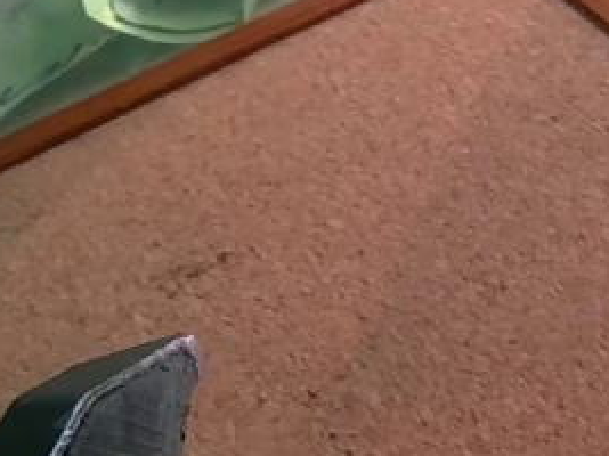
### How far apart are the spot at <475, 140> and the spot at <128, 1> in real space, point to point? Report lengths in metres. A rough figure will do.
Close to 0.16 meters.

### Checking: how far is the spot at <523, 402> from the spot at <523, 288>? Report lengths in metres. A rough figure will do.
The distance is about 0.04 meters.

### In terms of distance from the camera, by what margin does the spot at <128, 1> exceed the spot at <523, 402>? Report lengths in metres. A rough figure will do.
Close to 0.16 meters.

### Which object lies further away from the lens, the spot at <441, 233> or the spot at <322, 14>?
That's the spot at <322, 14>.

### Compared with the spot at <523, 288>, is the spot at <475, 140> closer to the camera? Yes or no?
no

### Estimate the camera's range to the spot at <238, 51>. Report lengths in metres. A rough figure will do.
Maybe 0.34 meters.

### Checking: how far is the spot at <238, 51> from the spot at <322, 14>? Report lengths in metres. A rough figure will do.
I get 0.03 meters.

